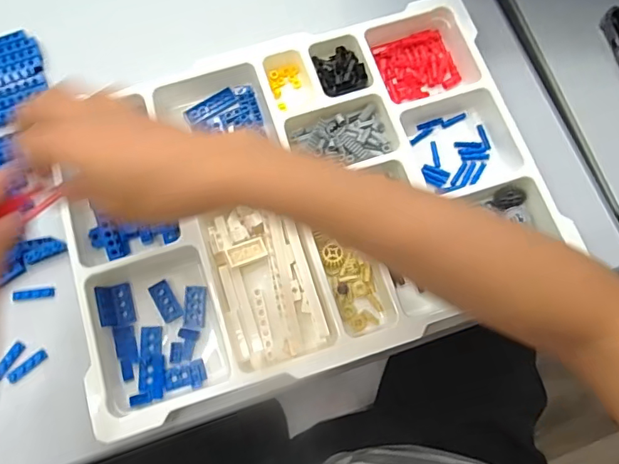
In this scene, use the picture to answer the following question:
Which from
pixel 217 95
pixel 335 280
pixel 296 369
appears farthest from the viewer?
pixel 217 95

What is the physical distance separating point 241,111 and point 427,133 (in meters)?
0.163

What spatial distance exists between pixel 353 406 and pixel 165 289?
303 millimetres

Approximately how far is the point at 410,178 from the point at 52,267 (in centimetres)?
29.7

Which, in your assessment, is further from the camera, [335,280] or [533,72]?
[533,72]

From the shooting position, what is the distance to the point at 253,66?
40.4 cm

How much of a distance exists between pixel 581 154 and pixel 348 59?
21.8 centimetres

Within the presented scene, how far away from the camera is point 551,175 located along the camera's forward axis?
0.448 metres

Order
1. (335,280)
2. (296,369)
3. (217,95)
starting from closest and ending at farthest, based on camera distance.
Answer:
(296,369), (335,280), (217,95)

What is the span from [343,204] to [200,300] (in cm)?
16.1

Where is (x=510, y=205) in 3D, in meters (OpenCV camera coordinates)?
(0.163, -0.022, 0.403)

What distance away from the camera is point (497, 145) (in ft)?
1.390

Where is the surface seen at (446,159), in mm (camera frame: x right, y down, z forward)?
(117, -62, 421)

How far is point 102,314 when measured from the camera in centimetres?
36.6

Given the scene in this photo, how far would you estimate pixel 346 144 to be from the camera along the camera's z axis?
403 mm

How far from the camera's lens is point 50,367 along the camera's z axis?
372 mm

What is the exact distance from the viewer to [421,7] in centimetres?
42.7

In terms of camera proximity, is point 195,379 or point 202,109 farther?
point 202,109

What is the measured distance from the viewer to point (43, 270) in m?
0.383

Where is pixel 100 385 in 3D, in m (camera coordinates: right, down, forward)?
(-0.147, 0.108, 0.338)

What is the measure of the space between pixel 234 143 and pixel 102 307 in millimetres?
189

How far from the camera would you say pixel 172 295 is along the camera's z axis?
15.01 inches

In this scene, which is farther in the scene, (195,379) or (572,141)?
(572,141)
